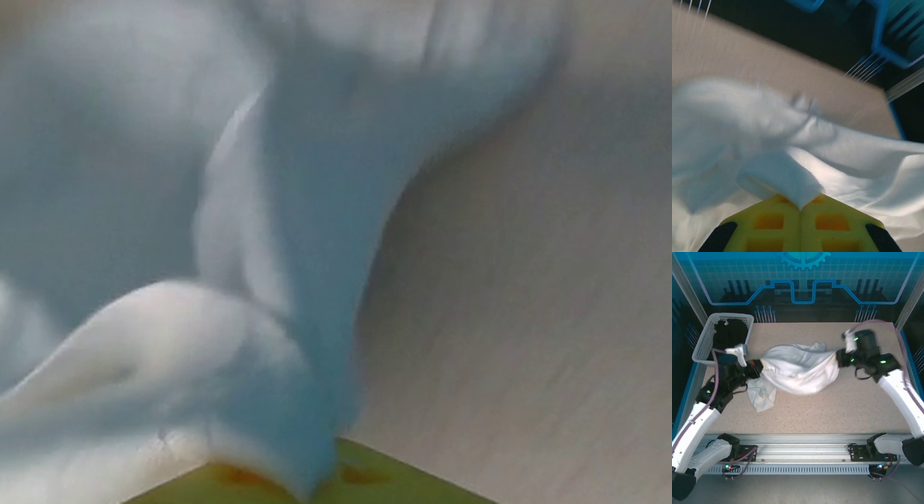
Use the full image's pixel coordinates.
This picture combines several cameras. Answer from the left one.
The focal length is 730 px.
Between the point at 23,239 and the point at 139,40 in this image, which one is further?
the point at 139,40

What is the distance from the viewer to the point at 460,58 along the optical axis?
0.427 meters

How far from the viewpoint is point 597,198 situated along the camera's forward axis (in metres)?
0.386

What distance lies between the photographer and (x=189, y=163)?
1.414ft

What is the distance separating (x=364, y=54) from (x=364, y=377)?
197mm

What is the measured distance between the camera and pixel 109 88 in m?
0.462

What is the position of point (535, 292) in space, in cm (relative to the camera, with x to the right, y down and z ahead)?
(10.1, 2.0, 37.6)

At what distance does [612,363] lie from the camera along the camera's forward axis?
35.8 centimetres

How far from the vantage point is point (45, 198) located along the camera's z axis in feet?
1.444

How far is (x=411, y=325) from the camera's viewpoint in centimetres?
38.3

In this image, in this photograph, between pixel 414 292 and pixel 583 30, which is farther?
pixel 583 30

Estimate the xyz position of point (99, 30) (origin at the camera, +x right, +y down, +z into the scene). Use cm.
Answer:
(-16.2, -15.1, 47.5)

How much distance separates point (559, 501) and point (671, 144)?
0.192 meters

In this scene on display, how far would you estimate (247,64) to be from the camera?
44.0 cm

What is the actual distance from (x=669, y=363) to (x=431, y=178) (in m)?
0.151

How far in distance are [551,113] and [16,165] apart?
332 mm
